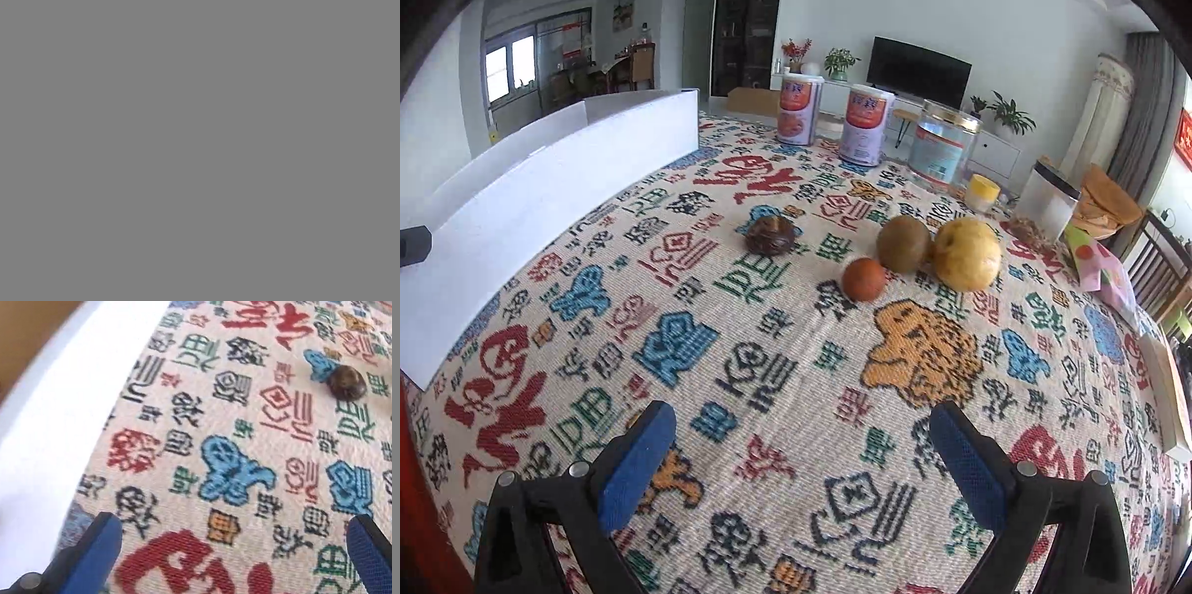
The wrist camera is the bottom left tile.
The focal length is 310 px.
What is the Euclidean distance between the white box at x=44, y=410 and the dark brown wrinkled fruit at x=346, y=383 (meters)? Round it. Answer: The distance is about 0.27 meters.
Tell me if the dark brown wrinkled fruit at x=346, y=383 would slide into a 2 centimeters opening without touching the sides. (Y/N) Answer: N
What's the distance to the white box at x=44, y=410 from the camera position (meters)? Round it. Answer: Roughly 0.14 meters.
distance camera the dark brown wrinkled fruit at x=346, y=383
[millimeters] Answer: Estimated at 296 millimeters.
